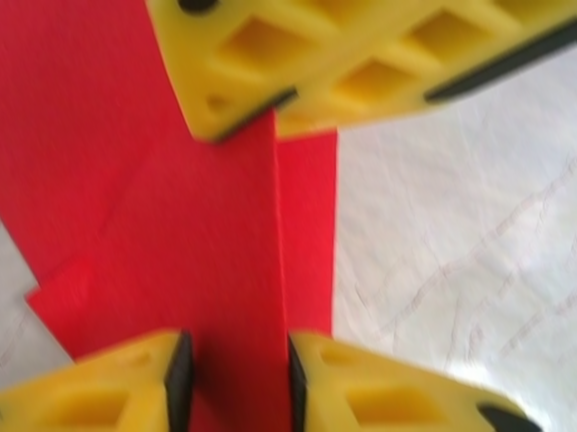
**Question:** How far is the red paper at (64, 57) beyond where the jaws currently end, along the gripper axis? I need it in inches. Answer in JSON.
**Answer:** {"answer_in": 2.6}

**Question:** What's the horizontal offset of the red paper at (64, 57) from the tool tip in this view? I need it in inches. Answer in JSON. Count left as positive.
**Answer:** {"left_in": 1.8}

